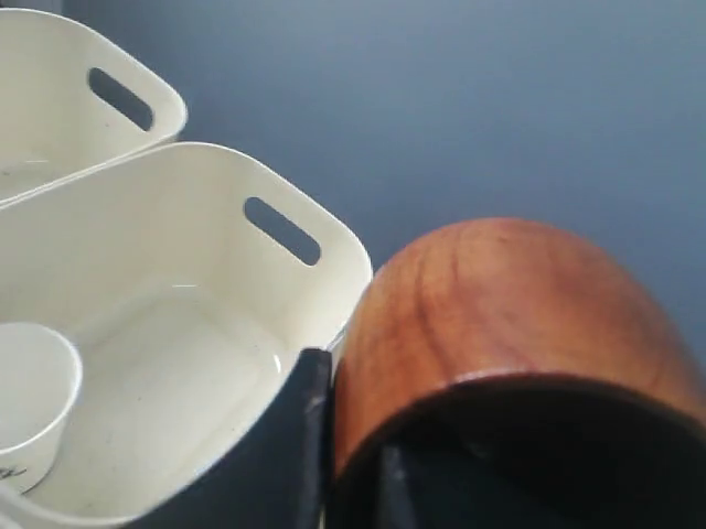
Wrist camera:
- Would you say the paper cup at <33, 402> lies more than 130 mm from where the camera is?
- yes
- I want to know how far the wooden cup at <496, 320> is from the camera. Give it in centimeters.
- 8.2 cm
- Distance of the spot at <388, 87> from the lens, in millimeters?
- 701 mm
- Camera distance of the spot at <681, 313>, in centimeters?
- 63.6 cm
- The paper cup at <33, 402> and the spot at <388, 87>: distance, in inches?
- 21.1 in
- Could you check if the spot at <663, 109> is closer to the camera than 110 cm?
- yes
